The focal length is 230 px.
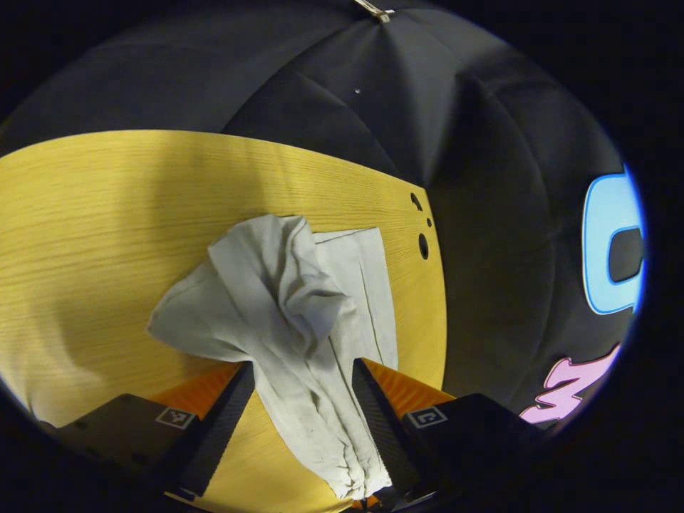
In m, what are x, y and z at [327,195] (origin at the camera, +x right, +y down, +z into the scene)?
(-0.012, -0.065, 0.208)

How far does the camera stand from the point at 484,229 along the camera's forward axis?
0.451 meters

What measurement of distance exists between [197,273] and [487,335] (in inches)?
24.42

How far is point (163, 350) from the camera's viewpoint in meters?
0.080

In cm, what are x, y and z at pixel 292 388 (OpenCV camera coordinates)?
(-3.1, 10.9, 13.6)

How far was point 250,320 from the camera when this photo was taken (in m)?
0.122

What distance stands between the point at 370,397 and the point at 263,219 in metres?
0.131

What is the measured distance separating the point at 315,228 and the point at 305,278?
5.5 centimetres

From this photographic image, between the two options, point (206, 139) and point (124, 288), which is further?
point (206, 139)

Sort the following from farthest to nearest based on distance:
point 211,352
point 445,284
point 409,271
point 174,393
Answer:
point 445,284 → point 409,271 → point 211,352 → point 174,393

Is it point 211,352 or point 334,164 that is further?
point 334,164

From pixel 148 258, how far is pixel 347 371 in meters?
0.191

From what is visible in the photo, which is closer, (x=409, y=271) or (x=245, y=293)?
(x=245, y=293)

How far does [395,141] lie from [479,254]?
35.8cm

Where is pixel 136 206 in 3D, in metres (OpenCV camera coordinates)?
(-0.101, -0.030, 0.077)

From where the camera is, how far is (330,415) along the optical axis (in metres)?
0.161

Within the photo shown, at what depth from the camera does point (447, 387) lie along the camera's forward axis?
0.553m

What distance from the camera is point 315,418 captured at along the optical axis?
0.488 feet

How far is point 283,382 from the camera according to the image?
0.132m

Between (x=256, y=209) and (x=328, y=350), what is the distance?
0.441ft

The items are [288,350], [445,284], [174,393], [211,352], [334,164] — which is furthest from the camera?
[445,284]

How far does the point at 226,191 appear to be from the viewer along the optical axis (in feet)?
0.408

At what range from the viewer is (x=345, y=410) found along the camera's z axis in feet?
0.576
